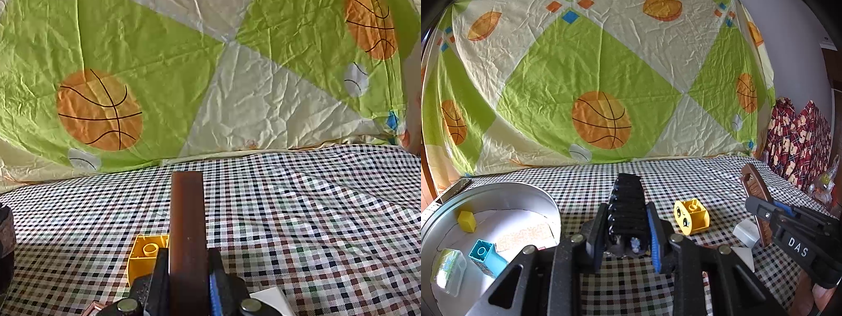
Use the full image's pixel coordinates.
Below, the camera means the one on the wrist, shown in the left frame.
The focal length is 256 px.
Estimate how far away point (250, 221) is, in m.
0.284
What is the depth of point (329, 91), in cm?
39.1
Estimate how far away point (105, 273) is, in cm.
24.4
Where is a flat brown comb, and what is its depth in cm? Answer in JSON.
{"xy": [188, 269], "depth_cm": 10.0}
